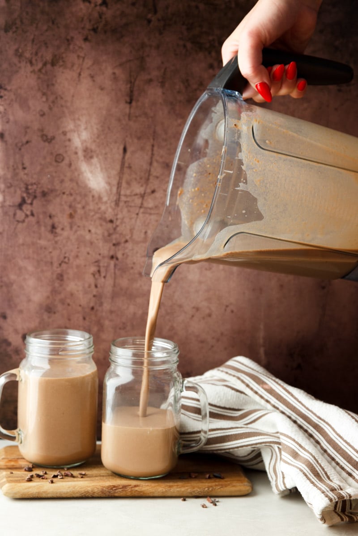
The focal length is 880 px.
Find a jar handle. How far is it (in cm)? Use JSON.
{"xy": [203, 417], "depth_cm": 86.8}
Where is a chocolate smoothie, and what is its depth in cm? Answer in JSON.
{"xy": [58, 416], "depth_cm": 85.6}
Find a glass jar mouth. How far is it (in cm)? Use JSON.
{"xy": [140, 353], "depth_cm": 85.9}
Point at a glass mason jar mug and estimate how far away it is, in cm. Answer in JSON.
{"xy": [146, 409], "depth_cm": 85.8}
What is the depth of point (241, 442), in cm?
87.0
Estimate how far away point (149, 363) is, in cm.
85.8
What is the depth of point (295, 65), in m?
0.820
